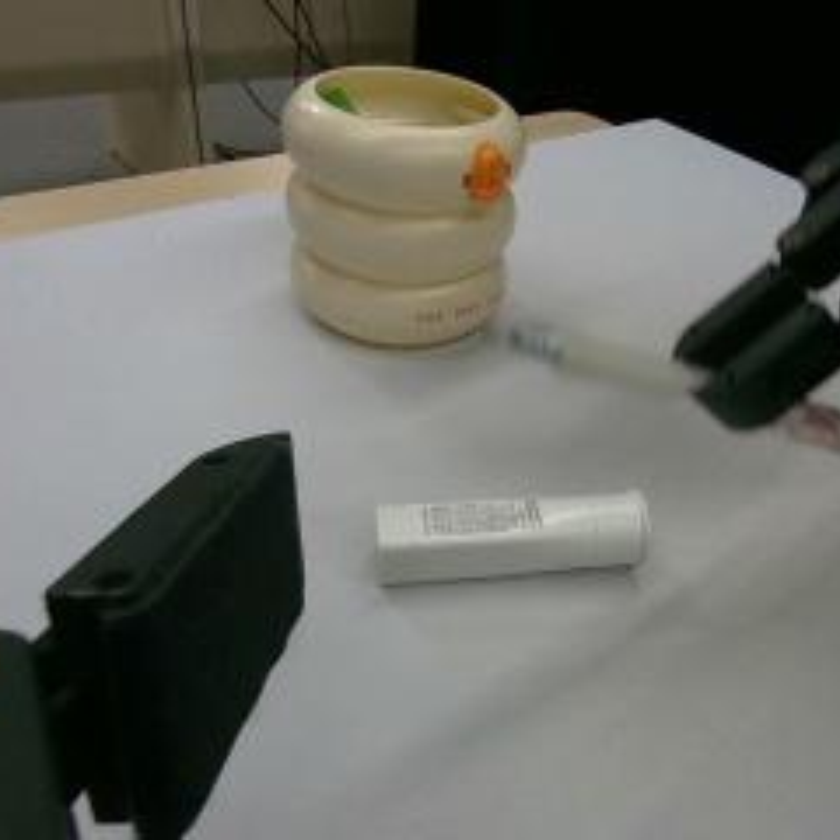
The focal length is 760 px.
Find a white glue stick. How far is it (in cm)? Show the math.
Position in the image: (484, 537)
Edge pixels: (378, 545), (644, 528)
Size in the image = √((644 - 378)² + (545 - 528)²) = 267 px
True size ≈ 8.5 cm
Distance = focal length · true size / size in the image = 760 · 8.5 / 267 = 24.2 cm
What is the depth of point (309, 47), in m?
1.61
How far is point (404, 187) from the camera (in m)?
0.29
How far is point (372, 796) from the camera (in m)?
0.19
